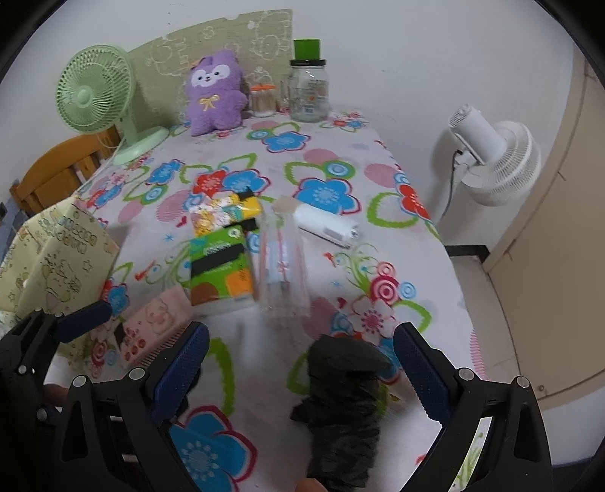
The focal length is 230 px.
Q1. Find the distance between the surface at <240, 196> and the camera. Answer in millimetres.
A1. 242 mm

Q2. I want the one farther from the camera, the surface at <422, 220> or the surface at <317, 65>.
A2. the surface at <317, 65>

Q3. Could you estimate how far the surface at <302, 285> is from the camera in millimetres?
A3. 173 mm

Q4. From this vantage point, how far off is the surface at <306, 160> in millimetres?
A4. 323 mm

